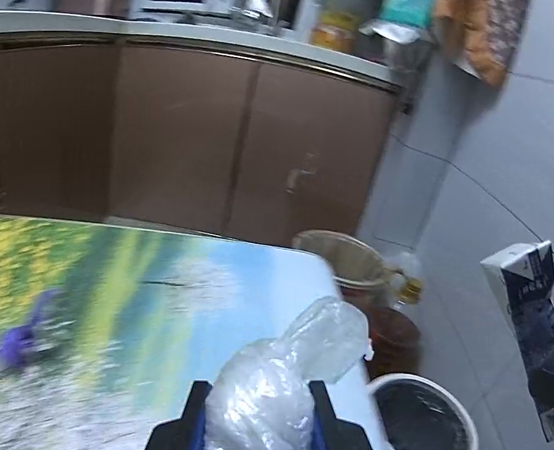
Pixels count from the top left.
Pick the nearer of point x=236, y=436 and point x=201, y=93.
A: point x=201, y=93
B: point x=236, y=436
B: point x=236, y=436
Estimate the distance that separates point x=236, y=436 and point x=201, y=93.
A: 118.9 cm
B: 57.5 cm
A: 118.9 cm
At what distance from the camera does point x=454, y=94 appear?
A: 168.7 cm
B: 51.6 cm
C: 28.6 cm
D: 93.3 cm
D: 93.3 cm
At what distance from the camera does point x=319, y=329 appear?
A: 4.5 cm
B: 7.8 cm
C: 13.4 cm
C: 13.4 cm
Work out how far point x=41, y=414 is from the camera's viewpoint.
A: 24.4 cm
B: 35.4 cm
A: 24.4 cm
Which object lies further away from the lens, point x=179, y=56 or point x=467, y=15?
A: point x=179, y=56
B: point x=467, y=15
A: point x=179, y=56
